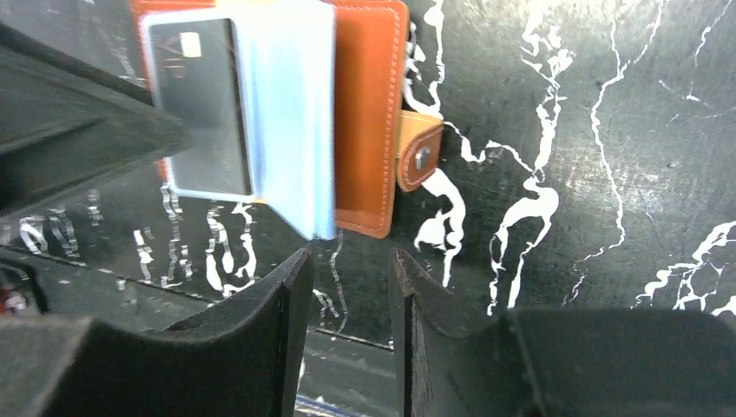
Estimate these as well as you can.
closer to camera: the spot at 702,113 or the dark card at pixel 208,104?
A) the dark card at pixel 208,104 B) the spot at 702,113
B
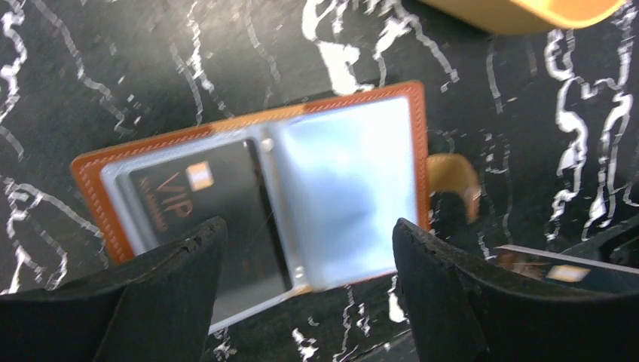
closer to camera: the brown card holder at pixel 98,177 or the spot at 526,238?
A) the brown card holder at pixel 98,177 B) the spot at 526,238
A
